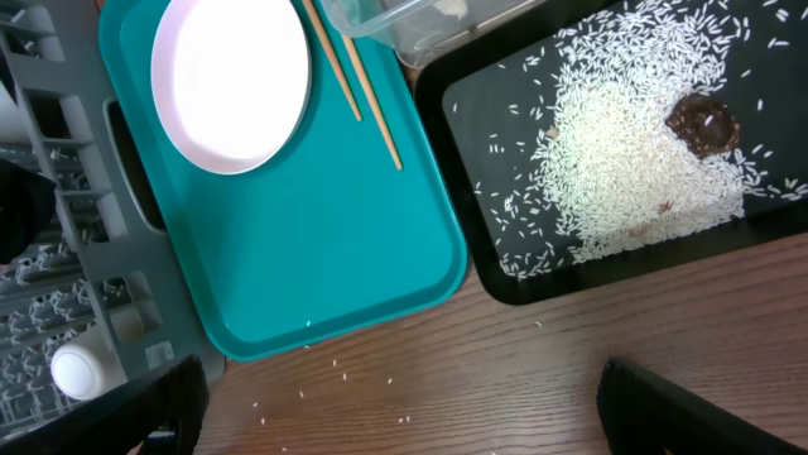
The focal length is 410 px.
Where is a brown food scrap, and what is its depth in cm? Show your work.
Pixel: (706, 121)
Edge pixels: (679, 100), (727, 149)
Size in the image = sqrt((727 - 679)^2 + (149 - 100)^2) = 69 px
Physical size: about 4.3 cm
Distance from the camera = focal length * physical size / size in the image = 410 * 4.3 / 69 = 25.6 cm
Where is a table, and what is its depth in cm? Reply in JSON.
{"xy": [543, 368], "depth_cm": 33.0}
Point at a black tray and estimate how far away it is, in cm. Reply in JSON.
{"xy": [509, 220], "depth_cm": 32.3}
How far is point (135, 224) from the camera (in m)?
0.416
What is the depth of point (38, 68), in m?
0.382
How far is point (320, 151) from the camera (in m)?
0.376
